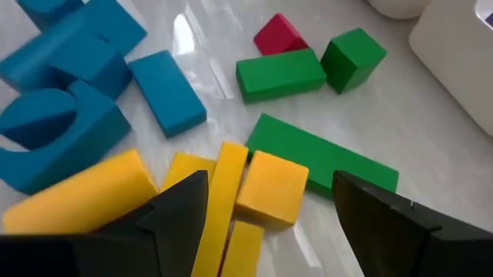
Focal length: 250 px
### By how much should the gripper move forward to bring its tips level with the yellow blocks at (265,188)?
1.0 cm.

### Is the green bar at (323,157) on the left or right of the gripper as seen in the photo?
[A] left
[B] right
B

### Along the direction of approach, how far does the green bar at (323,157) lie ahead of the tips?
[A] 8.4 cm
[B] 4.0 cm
B

